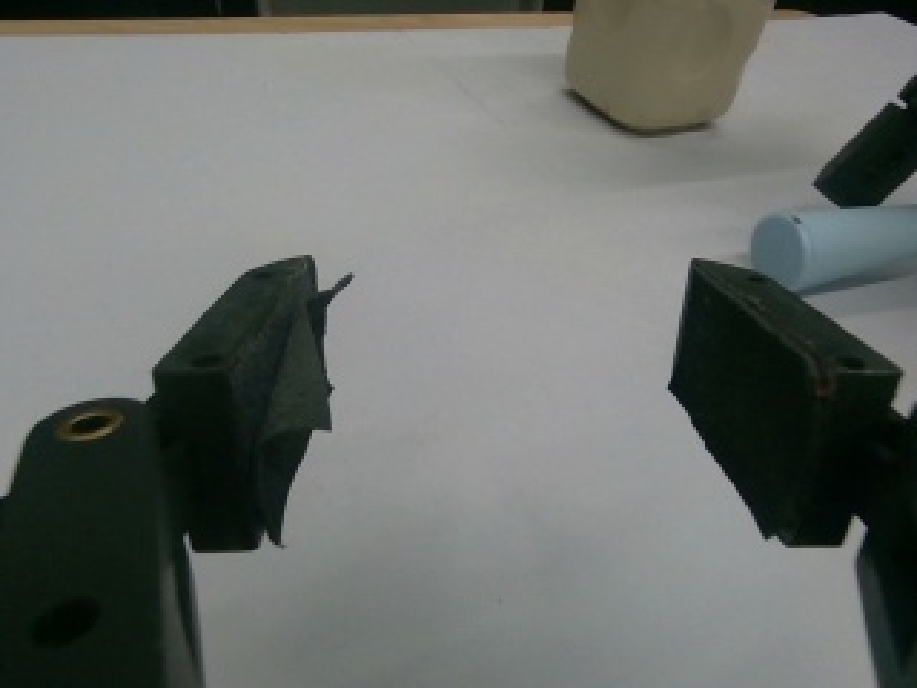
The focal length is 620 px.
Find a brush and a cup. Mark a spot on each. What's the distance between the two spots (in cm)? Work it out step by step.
Brush: at (866, 236), depth ~ 23.5 cm
Cup: at (666, 58), depth ~ 31.0 cm
Difference in the image plane ~ 11.5 cm
Depth difference = 31.0 - 23.5 = 7.5 cm
Straight-line distance = sqrt(difference in the image plane**2 + depth difference**2) = sqrt(11.5**2 + 7.5**2) = 13.7 cm
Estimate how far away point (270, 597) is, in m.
0.137
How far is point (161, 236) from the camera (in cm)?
22.7
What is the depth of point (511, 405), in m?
0.187
